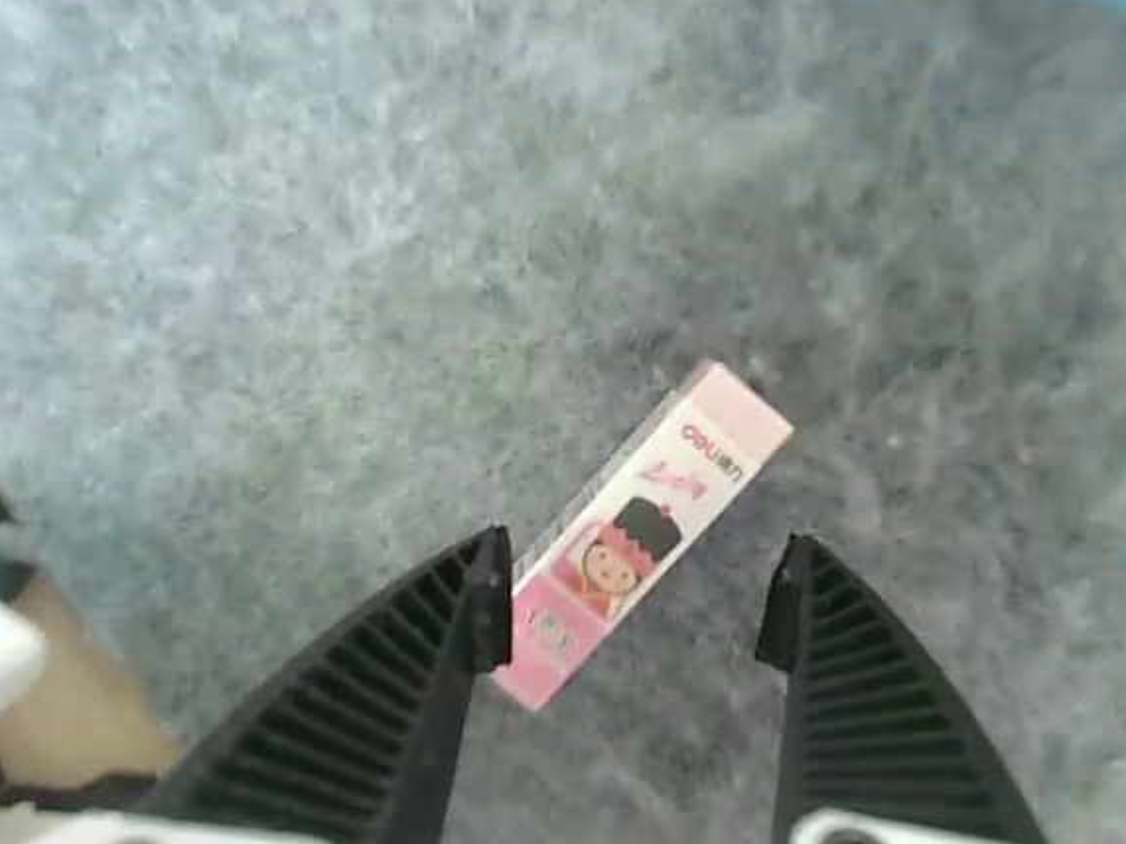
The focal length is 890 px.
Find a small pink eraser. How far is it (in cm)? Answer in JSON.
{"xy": [667, 486], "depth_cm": 13.1}
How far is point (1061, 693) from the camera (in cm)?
14.9
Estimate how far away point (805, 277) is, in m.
0.143
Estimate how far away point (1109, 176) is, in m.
0.133
